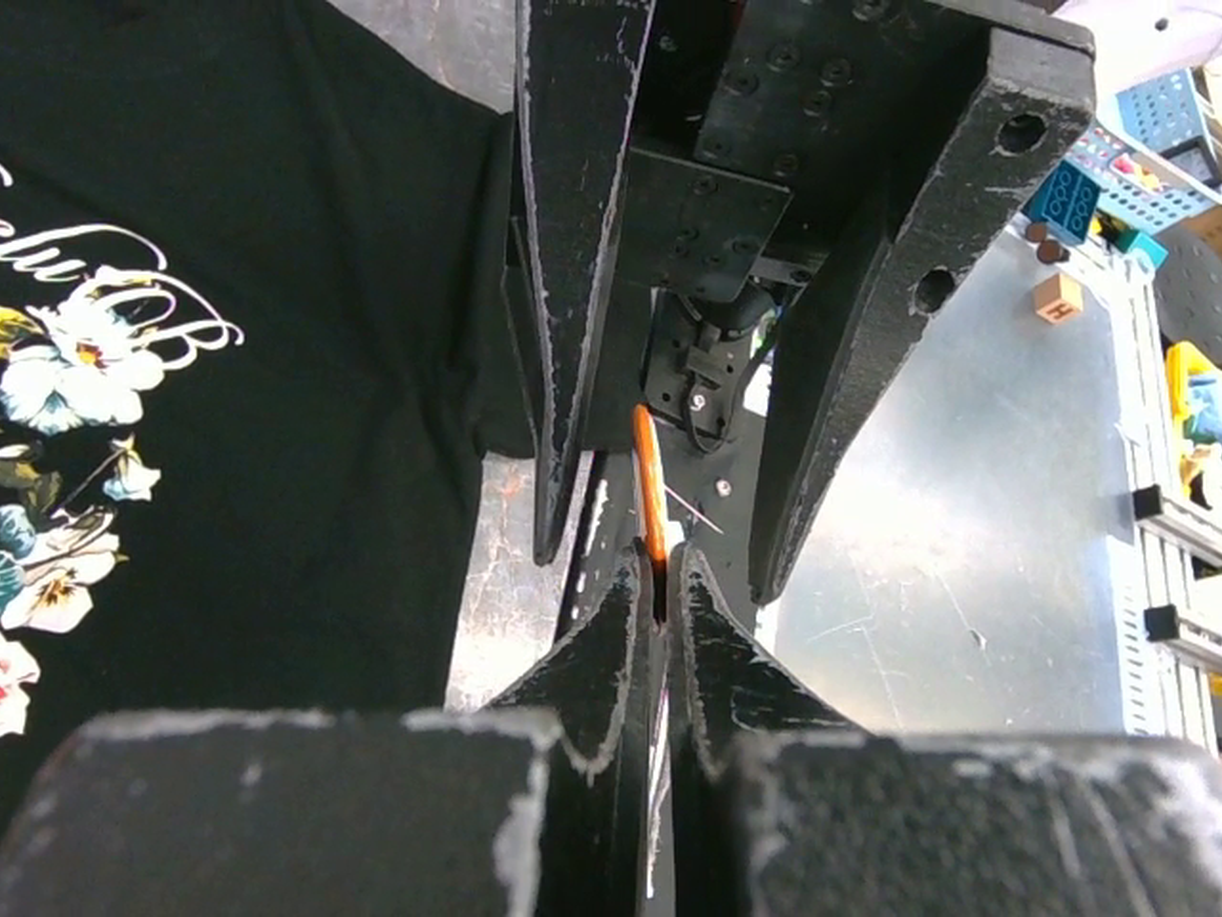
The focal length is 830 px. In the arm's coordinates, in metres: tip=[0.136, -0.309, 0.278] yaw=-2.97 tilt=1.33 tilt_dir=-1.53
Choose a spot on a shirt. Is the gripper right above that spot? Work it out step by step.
Shirt: at (180, 199)
Where the gripper would land: (379, 719)
Gap right in the image ≈ -0.124 m
Gap up in the image ≈ 0.231 m
Image right, in the arm's axes = (cos(yaw), sin(yaw)) = (cos(-2.97), sin(-2.97)) = (-0.985, -0.171)
Image up, in the arm's axes = (-sin(yaw), cos(yaw)) = (0.171, -0.985)
Move = gap right × image right + gap up × image up = -0.124 × (-0.985, -0.171) + 0.231 × (0.171, -0.985) = (0.162, -0.206) m
Target = tip + move = (0.136, -0.309) + (0.162, -0.206) = (0.298, -0.515) m
Distance to move = √(0.162² + (-0.206)²) = 0.262 m
Lined up (within 0.02 m)? 0.262 ≥ 0.02, so no
